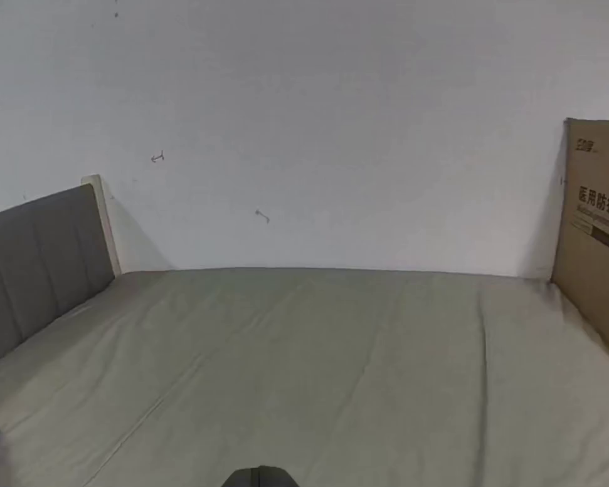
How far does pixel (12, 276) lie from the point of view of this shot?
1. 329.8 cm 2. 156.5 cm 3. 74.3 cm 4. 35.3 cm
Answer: 3
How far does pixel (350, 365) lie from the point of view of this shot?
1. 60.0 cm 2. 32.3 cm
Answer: 1
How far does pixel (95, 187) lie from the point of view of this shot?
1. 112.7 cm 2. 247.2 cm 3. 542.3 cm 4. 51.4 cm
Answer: 1
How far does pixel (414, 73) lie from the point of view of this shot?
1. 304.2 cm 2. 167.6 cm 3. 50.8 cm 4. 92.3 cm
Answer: 4
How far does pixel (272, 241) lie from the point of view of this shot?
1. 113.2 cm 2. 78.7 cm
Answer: 1
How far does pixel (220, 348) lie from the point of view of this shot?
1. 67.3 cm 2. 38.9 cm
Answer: 1
